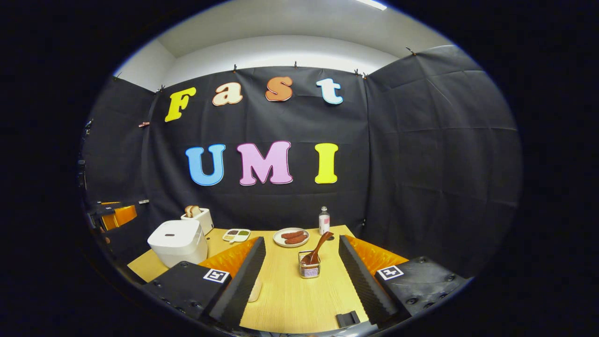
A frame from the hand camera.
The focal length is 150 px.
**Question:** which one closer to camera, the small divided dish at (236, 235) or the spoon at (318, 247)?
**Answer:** the spoon

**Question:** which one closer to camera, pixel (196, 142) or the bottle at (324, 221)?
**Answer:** the bottle at (324, 221)

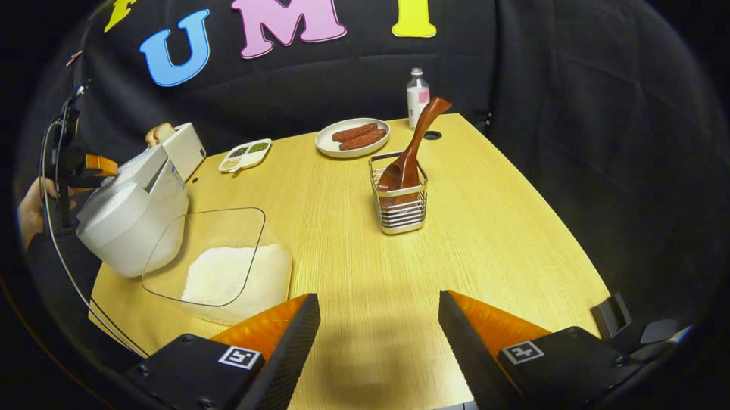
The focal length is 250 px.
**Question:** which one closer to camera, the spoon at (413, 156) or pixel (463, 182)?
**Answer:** the spoon at (413, 156)

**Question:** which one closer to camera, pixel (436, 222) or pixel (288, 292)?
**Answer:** pixel (288, 292)

